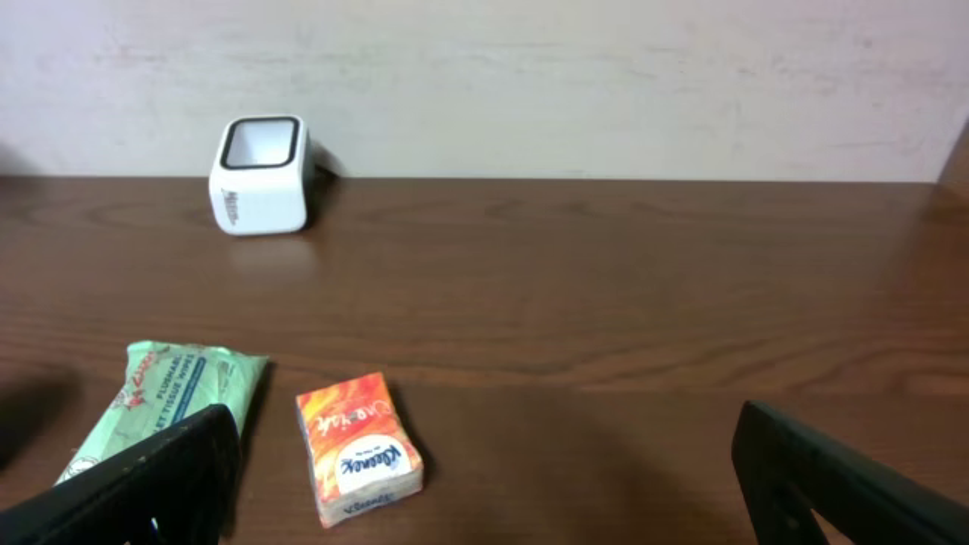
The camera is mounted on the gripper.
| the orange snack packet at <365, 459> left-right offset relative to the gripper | 57 mm to the left. |
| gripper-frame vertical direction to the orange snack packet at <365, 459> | Down. |
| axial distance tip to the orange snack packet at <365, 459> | 109 mm. |
